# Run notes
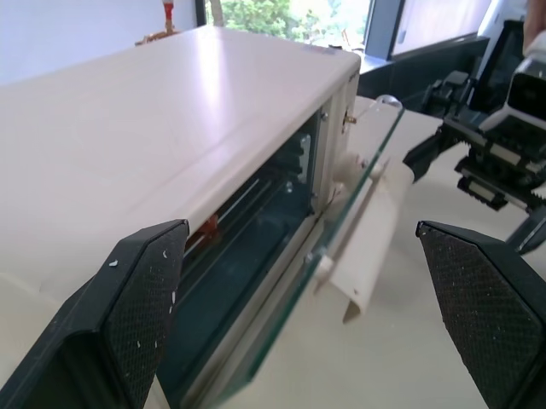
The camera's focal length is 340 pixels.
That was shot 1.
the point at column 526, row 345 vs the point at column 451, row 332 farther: point at column 451, row 332
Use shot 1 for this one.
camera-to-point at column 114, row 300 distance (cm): 6.2
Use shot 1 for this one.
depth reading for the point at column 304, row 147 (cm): 33.4
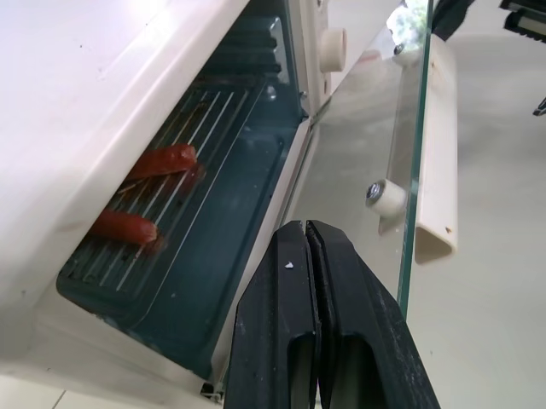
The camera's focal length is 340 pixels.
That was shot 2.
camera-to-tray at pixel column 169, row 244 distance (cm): 21.4
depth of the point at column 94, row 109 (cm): 9.8
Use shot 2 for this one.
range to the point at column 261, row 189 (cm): 28.6
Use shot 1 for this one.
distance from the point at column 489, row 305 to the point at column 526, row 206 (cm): 20.6
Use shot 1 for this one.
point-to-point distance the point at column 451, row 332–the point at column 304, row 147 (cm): 26.6
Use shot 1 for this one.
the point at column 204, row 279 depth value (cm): 29.9
